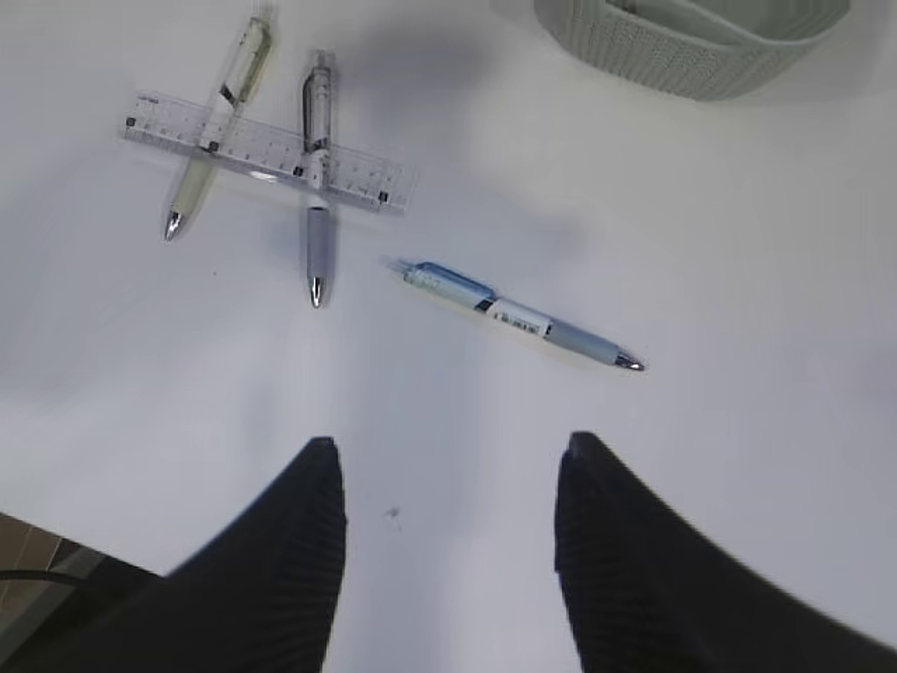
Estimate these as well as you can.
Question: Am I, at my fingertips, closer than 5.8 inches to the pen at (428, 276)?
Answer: no

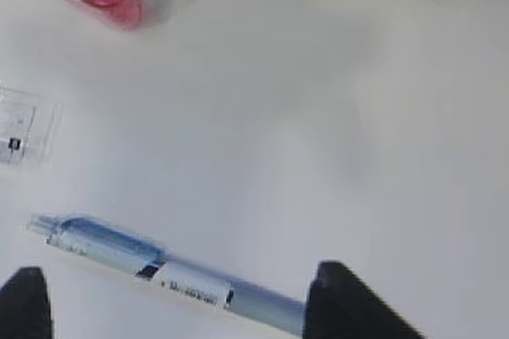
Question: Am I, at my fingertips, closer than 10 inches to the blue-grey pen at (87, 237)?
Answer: yes

